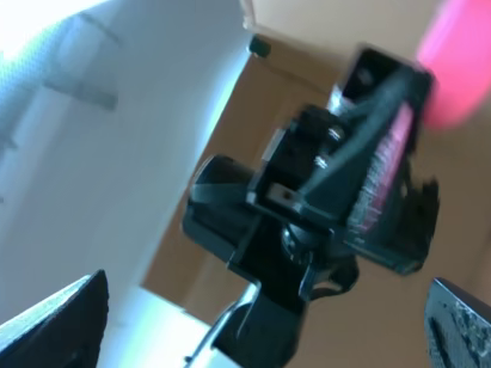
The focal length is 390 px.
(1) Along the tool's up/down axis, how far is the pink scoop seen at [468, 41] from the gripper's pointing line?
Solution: 1.8 in up
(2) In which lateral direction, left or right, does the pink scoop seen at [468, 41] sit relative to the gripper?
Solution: Right
